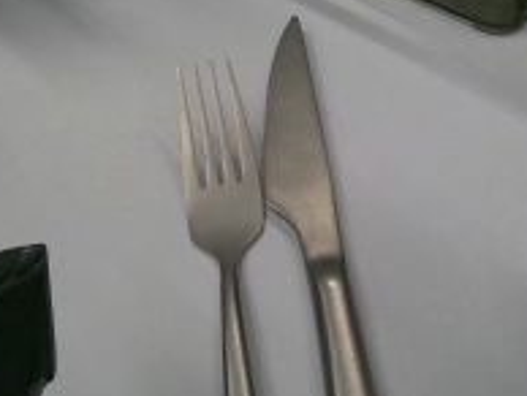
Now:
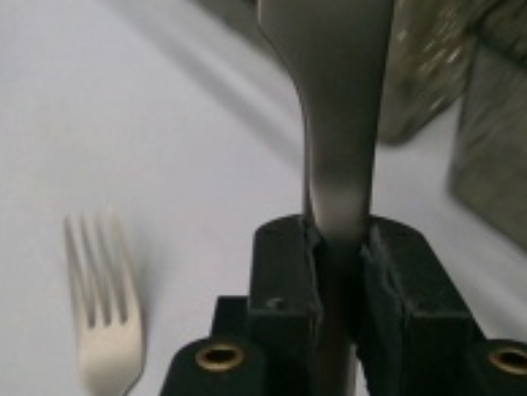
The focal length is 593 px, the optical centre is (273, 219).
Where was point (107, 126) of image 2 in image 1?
[198, 33]
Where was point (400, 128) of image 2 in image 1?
[513, 13]
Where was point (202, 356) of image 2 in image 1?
on the gripper
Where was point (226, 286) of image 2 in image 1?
[348, 150]
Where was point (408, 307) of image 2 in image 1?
on the gripper
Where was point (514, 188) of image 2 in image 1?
out of view
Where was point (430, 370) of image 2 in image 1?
on the gripper
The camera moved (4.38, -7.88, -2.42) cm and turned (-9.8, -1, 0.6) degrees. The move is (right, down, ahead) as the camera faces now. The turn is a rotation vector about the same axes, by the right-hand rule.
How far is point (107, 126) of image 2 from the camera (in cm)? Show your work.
Match in image 1: (198, 33)
Lens distortion: small
With the camera's turn undone = (198, 33) rotated by (9.8, 1, -0.6) degrees = (201, -85)
Parallax in y = -85 − 126 = -211 px
Pixels from centre = -85 − 219 = -304 px
Depth = (focal length × move down − pixels from centre × move ahead) / parallax = (593 × (-7.88) − (-304) × (-2.42)) / (-211) = (-4672.84 − 735.68) / (-211) = -5408.52 / (-211) = 25.6 cm
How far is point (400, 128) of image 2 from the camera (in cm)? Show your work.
Match in image 1: (513, 13)
Lens distortion: small
With the camera's turn undone = (513, 13) rotated by (9.8, 1, -0.6) degrees = (542, -114)
Parallax in y = -114 − 128 = -242 px
Pixels from centre = -114 − 219 = -333 px
Depth = (focal length × move down − pixels from centre × move ahead) / parallax = (593 × (-7.88) − (-333) × (-2.42)) / (-242) = (-4672.84 − 805.86) / (-242) = -5478.7 / (-242) = 22.6 cm
